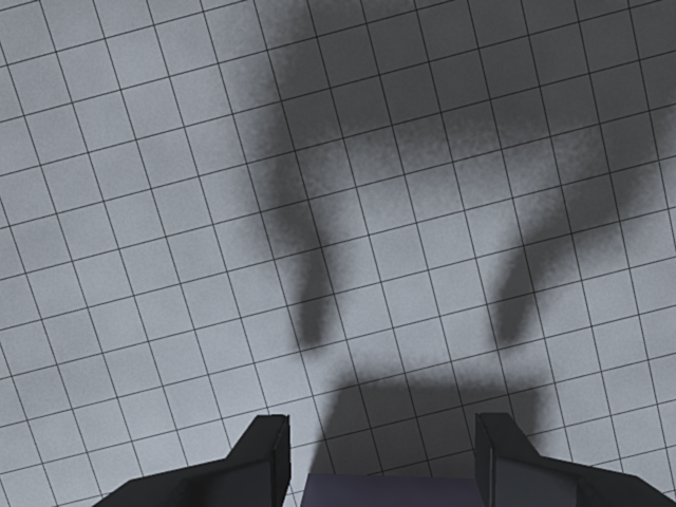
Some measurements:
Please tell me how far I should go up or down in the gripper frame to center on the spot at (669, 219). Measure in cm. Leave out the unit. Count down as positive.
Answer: -6.5
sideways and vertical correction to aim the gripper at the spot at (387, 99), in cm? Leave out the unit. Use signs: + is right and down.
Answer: +0.1, -10.4
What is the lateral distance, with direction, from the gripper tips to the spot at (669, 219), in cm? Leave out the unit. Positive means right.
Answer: +9.6
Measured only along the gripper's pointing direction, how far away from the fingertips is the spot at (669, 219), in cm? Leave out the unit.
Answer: 3.0
